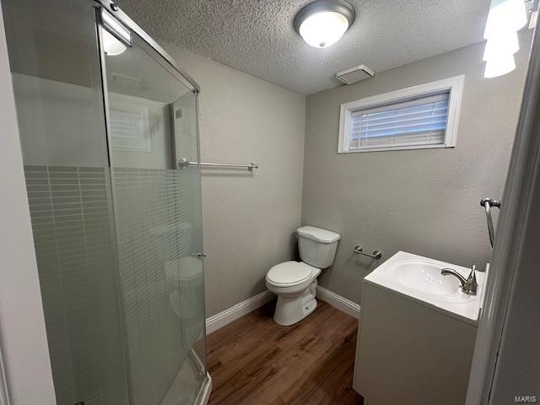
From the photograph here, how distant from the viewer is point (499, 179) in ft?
4.07

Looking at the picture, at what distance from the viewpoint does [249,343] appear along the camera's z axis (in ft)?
5.49

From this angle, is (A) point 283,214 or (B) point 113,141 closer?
(B) point 113,141

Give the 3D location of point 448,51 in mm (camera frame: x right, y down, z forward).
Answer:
(1143, -964, 1360)

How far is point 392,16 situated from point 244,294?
7.27ft

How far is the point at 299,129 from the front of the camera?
218cm

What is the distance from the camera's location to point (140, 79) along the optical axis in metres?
1.00

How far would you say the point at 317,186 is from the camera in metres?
2.16

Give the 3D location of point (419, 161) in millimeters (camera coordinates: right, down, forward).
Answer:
(1072, -293, 1521)

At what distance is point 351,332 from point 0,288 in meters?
2.06

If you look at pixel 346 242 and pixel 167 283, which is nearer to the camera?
pixel 167 283

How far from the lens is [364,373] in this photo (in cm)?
121

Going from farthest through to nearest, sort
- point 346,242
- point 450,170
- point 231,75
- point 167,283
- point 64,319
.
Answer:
1. point 346,242
2. point 231,75
3. point 450,170
4. point 167,283
5. point 64,319

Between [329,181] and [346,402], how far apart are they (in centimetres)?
160

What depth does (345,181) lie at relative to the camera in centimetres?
193

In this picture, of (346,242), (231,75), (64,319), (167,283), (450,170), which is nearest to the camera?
(64,319)

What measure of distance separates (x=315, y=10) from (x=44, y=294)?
1576 mm

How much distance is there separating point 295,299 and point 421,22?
2.07 meters

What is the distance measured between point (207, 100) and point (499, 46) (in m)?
1.64

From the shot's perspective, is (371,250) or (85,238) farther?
(371,250)

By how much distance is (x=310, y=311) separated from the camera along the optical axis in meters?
2.02

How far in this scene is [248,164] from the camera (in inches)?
71.8

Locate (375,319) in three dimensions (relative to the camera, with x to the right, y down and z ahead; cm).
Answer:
(57, 63, 114)
